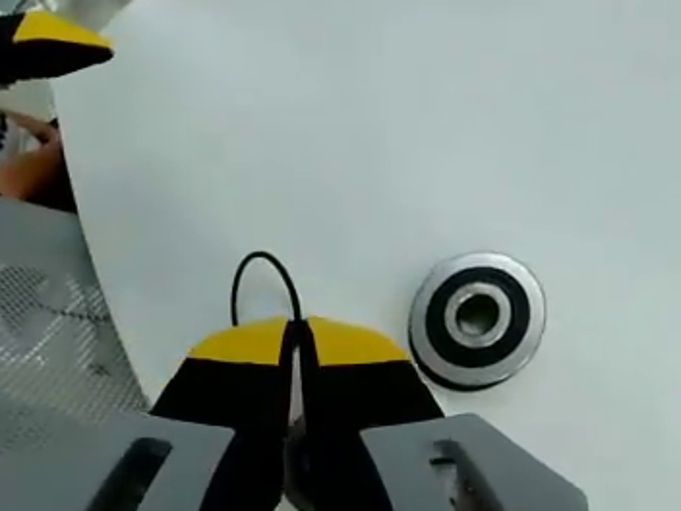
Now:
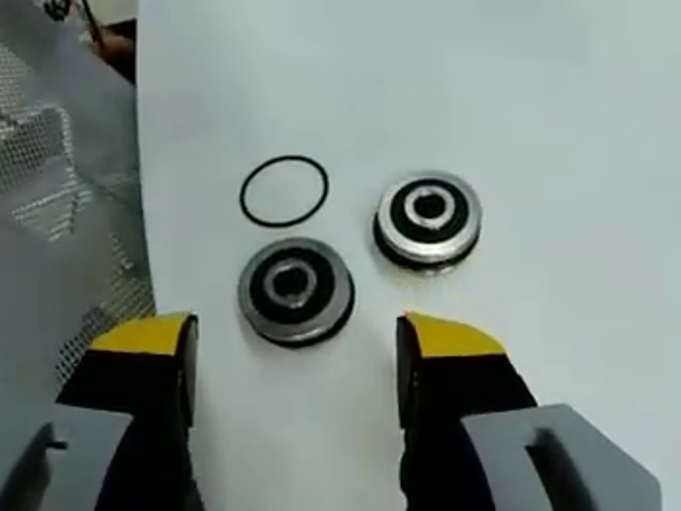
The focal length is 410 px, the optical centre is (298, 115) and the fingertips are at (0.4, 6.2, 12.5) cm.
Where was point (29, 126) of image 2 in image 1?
out of view
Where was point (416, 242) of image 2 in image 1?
[475, 368]
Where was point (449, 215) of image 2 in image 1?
[506, 323]
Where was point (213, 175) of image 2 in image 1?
[194, 306]
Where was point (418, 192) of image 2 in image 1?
[459, 297]
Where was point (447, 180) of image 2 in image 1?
[488, 265]
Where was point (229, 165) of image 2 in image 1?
[206, 289]
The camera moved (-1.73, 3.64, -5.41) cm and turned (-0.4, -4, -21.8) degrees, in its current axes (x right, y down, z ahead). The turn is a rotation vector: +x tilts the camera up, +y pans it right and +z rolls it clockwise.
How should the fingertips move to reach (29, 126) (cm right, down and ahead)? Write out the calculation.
In image 1: out of view, so can't triangulate
Estimated depth ≈ 21.1 cm
Right of the camera ≈ -16.3 cm
Down from the camera ≈ 0.7 cm
Offset = (right, down, depth) - fingertips = (-16.3, 0.7, 21.1) - (0.4, 6.2, 12.5) = (-16.7, -5.5, 8.6) cm
Between the fingers? no
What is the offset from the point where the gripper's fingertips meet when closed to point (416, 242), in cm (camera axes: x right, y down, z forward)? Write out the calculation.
In image 1: (475, 368)
Lens distortion: too large to triangulate
Estimated depth ≈ 14.4 cm
Right of the camera ≈ 4.4 cm
Down from the camera ≈ 4.8 cm
Offset = (right, down, depth) - fingertips = (4.4, 4.8, 14.4) - (0.4, 6.2, 12.5) = (4.0, -1.4, 1.9) cm
Between the fingers? no
